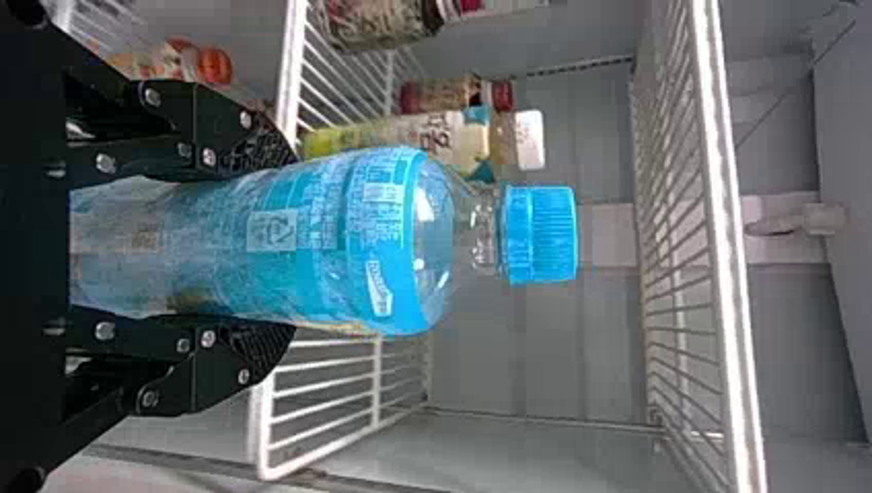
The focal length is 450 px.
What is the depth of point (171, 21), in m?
0.515
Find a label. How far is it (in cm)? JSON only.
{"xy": [270, 224], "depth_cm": 13.4}
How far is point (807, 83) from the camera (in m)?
0.528
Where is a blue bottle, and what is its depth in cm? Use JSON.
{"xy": [338, 241], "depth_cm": 12.6}
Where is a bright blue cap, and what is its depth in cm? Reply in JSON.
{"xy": [539, 220], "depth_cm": 13.8}
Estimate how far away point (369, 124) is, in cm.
32.5
